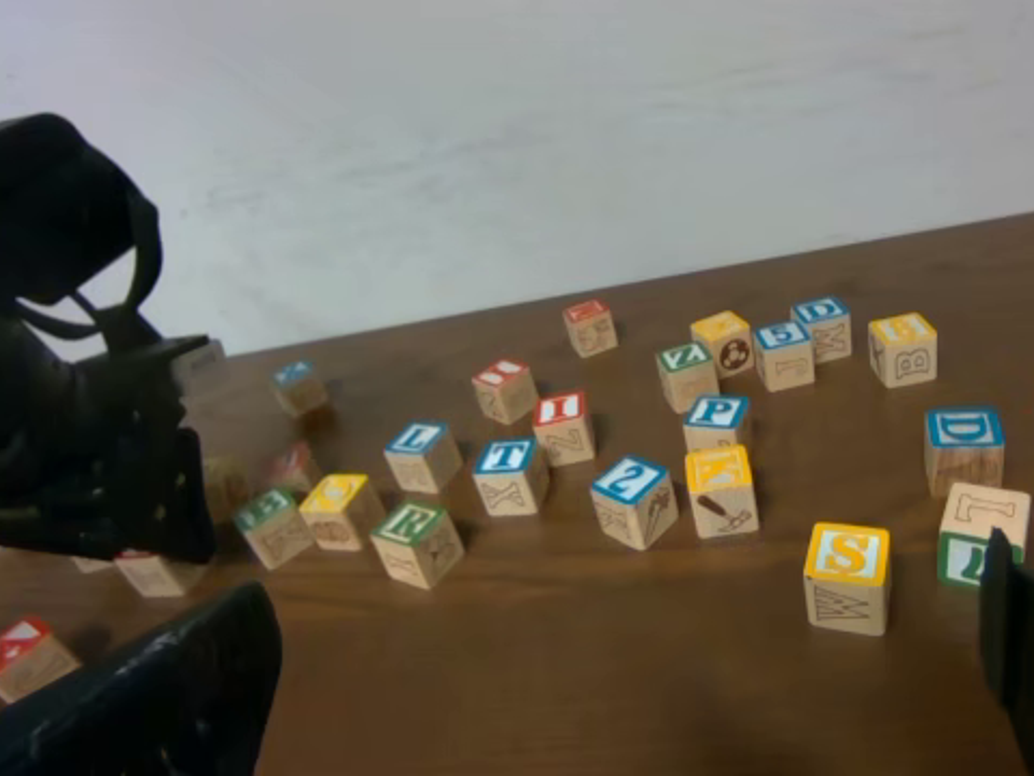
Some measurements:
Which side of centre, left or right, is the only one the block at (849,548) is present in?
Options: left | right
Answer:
right
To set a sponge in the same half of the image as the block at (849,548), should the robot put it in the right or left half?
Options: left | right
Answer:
right
